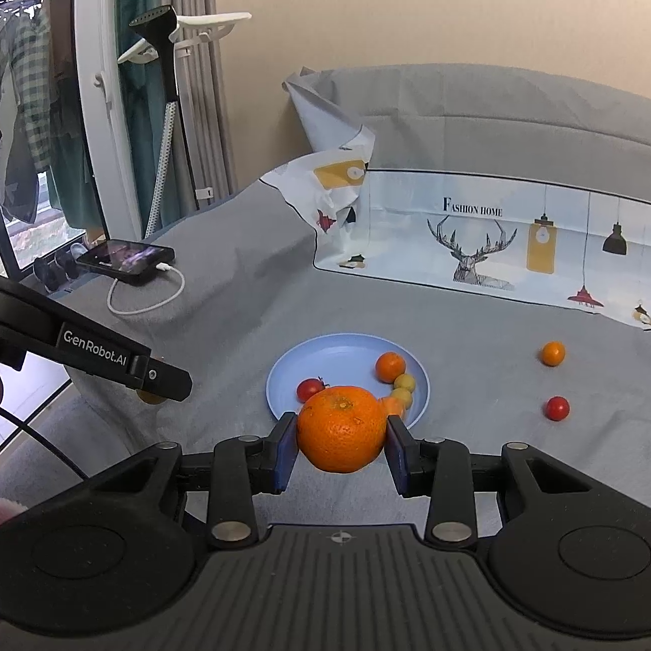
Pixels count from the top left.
How much is the width of the large orange mandarin @ 341,423?
3.0cm.
Which has the lower depth value, the large orange mandarin @ 341,423 or the red cherry tomato @ 556,410?
The large orange mandarin.
From the camera, how far is the small orange fruit @ 391,364?
46.1cm.
